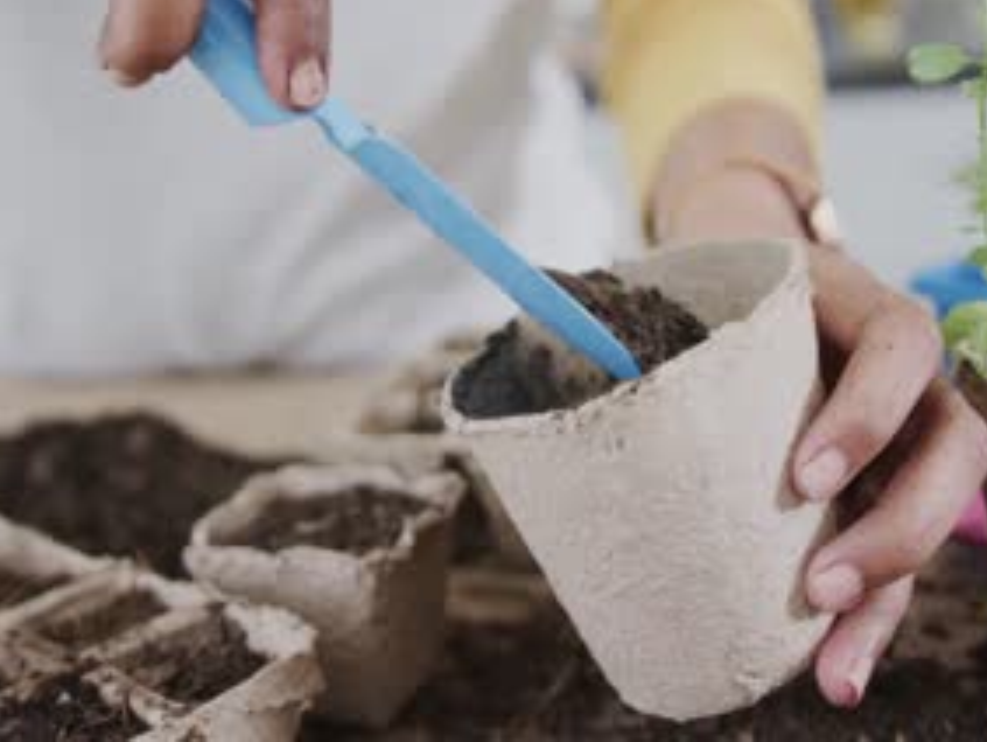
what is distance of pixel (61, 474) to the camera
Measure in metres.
0.650 metres
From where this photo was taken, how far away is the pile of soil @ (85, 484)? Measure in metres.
0.640 metres
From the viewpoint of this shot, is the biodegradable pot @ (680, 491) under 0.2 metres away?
no
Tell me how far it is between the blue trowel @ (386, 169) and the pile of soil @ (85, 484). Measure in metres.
0.263 metres
